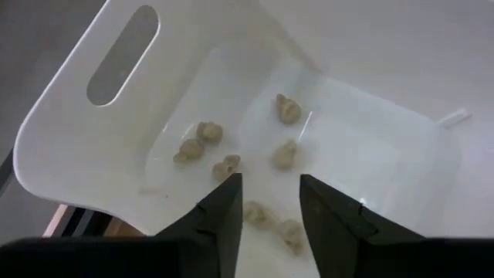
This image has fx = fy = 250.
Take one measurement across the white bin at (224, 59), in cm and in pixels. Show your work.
True span ~ 20.2 cm
Edge pixels: (27, 116), (425, 118)
Apparent span = sqrt((425 - 27)**2 + (118 - 116)**2) = 398 px
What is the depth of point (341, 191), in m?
0.148
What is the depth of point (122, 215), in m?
0.110
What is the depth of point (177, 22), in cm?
13.9
